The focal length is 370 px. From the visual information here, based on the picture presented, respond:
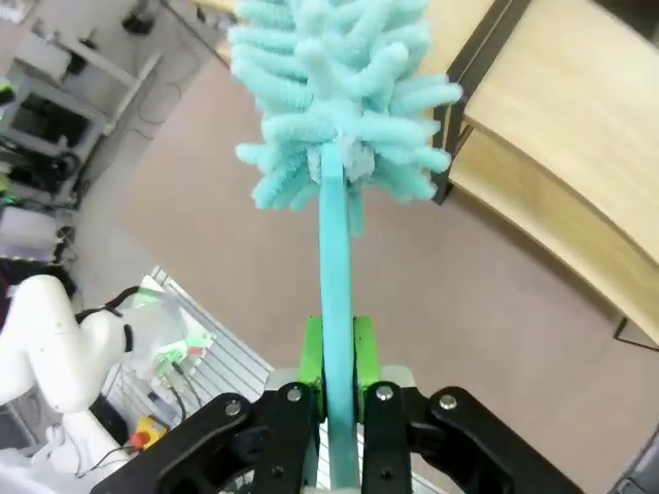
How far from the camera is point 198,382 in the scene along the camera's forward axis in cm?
82.8

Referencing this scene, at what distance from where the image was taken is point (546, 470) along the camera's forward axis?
6.9cm

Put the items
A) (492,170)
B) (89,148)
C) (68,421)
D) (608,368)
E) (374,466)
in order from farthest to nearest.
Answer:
(89,148), (68,421), (608,368), (492,170), (374,466)

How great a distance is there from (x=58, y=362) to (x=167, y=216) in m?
0.364

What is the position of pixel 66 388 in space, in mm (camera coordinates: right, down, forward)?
(-431, 219, 473)

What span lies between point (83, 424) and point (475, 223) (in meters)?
1.069

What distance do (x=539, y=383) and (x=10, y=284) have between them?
2.287 meters

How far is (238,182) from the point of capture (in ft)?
2.220

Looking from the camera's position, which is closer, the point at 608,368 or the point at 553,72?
the point at 553,72

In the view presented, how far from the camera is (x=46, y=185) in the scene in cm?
176.3

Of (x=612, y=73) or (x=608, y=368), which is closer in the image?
(x=612, y=73)

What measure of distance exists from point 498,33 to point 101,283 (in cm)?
219.3

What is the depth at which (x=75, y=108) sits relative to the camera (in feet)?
5.419

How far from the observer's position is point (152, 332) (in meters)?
0.737

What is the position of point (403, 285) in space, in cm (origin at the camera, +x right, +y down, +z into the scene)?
(11.9, 4.9, 59.2)

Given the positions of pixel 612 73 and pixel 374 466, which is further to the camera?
pixel 612 73

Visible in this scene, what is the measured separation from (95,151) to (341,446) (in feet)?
8.174

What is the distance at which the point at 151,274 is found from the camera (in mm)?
882

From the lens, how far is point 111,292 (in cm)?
182.3

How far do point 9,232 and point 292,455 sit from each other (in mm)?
2437

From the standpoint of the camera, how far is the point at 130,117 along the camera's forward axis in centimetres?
190.9

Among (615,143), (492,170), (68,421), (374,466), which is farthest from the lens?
(68,421)

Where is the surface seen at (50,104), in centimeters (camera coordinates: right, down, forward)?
(-166.5, -90.0, 164.5)
